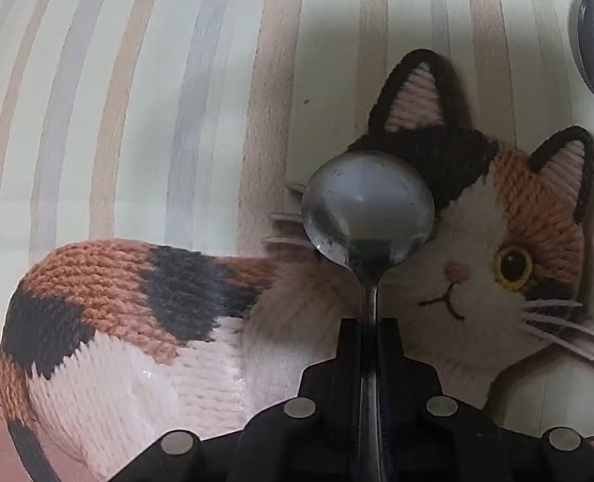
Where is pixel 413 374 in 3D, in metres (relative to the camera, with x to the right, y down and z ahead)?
(0.025, 0.030, 0.082)

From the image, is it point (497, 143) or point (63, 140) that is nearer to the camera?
point (497, 143)

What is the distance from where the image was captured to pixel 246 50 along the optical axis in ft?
0.445

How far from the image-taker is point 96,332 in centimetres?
13.9

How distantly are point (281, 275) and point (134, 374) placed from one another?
0.231 feet

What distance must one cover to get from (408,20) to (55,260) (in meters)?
0.170

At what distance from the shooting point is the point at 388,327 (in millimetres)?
102

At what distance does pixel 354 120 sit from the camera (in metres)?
0.129

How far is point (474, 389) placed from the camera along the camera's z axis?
0.394 ft

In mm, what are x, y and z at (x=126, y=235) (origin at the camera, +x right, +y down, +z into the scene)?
(-64, -2, 138)

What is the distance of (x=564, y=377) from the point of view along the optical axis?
0.378ft

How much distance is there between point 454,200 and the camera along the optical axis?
0.124 m

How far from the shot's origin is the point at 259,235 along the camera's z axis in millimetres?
132

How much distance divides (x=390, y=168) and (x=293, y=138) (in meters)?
0.035

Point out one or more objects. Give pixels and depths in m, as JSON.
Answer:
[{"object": "round spoon", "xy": [368, 218], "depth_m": 0.116}, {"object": "cat mat", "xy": [491, 241], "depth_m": 0.121}]

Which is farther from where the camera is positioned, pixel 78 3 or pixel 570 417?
pixel 78 3
